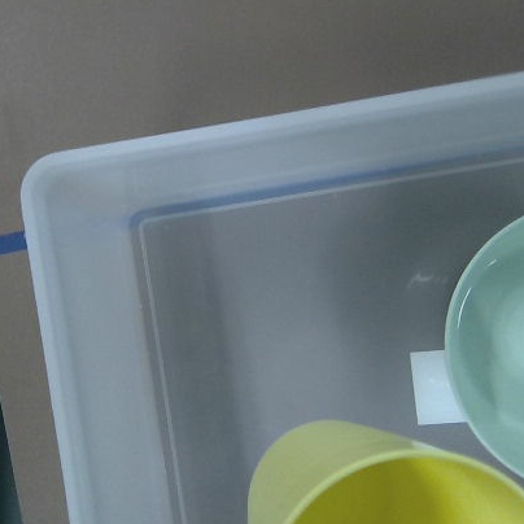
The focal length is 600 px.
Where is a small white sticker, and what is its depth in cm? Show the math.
Pixel: (437, 406)
Edges: (432, 351), (441, 423)
Size in the image = sqrt((441 - 432)^2 + (423 - 351)^2) = 73 px
Real size: about 3.4 cm
Depth = focal length * real size / size in the image = 600 * 3.4 / 73 = 27.9 cm
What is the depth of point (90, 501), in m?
0.206
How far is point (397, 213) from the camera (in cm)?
28.6
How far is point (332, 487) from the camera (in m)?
0.215
